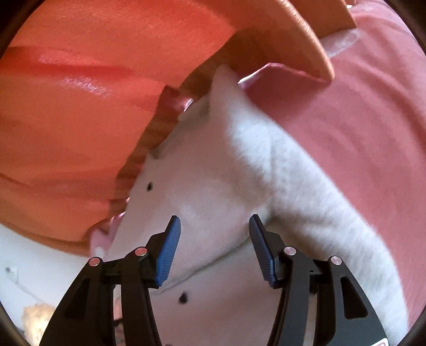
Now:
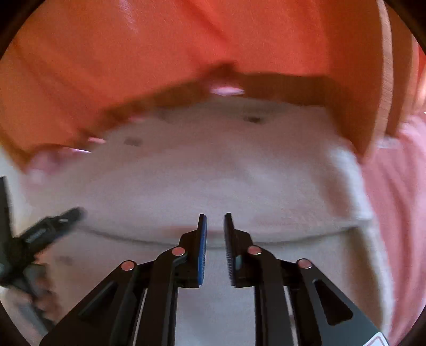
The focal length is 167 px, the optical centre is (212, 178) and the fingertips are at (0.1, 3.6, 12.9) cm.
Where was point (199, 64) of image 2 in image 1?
[149, 102]
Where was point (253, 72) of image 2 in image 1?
[181, 82]
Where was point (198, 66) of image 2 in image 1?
[151, 103]
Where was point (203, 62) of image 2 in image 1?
[151, 97]
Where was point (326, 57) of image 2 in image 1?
[219, 21]
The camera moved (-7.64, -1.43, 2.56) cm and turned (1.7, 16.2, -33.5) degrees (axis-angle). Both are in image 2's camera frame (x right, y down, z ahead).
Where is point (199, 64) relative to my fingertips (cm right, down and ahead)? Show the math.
In image 1: (149, 102)
Lens distortion: large, but it has little effect on this depth
Corrected for the turn = (149, 102) rotated by (-1.7, -16.2, 33.5) degrees = (152, 61)
Parallax in x = 152 − 199 = -47 px
Pixels from centre = 152 − 212 = -60 px
Depth = (focal length × move right − pixels from centre × move ahead) ÷ parallax = (167 × (-7.64) − (-60) × 2.56) ÷ (-47) = (-1275.88 − (-153.6)) ÷ (-47) = -1122.28 ÷ (-47) = 23.9 cm
Right of the camera ≈ -2.4 cm
Down from the camera ≈ -19.8 cm
Offset = (right, down, depth) − fingertips = (-2.4, -19.8, 23.9) − (0.1, 3.6, 12.9) = (-2.5, -23.4, 11.0) cm
Would the fingertips close on that exact spot? no
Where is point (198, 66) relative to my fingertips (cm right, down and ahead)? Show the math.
In image 1: (151, 103)
Lens distortion: large, but it has little effect on this depth
Corrected for the turn = (151, 103) rotated by (-1.7, -16.2, 33.5) degrees = (154, 64)
Parallax in x = 154 − 198 = -44 px
Pixels from centre = 154 − 212 = -58 px
Depth = (focal length × move right − pixels from centre × move ahead) ÷ parallax = (167 × (-7.64) − (-58) × 2.56) ÷ (-44) = (-1275.88 − (-148.48)) ÷ (-44) = -1127.4 ÷ (-44) = 25.6 cm
Right of the camera ≈ -2.7 cm
Down from the camera ≈ -20.6 cm
Offset = (right, down, depth) − fingertips = (-2.7, -20.6, 25.6) − (0.1, 3.6, 12.9) = (-2.8, -24.2, 12.7) cm
Would the fingertips close on that exact spot? no
